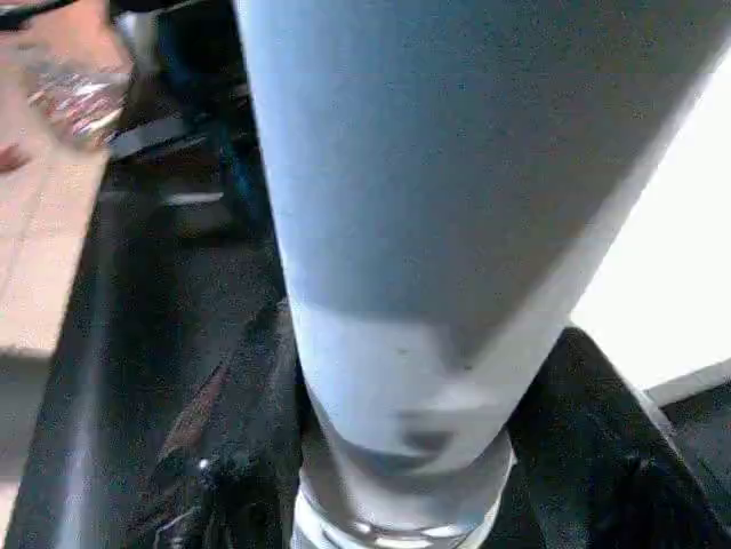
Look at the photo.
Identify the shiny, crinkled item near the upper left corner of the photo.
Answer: It looks like a crinkled, clear plastic bag or wrapper with something reddish in it.
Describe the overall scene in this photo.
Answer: A big pale cylindrical object fills the middle of a blurry close-up, narrowing toward a shiny ring at the bottom. Dark, cluttered surfaces surround it, with a light tan area on the left and a bright white area on the right.
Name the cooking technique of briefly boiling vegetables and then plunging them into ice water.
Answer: Blanching
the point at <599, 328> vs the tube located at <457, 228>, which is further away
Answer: point at <599, 328>
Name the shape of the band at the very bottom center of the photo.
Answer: Round, like a ring
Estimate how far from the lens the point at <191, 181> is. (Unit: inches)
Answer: 9.5
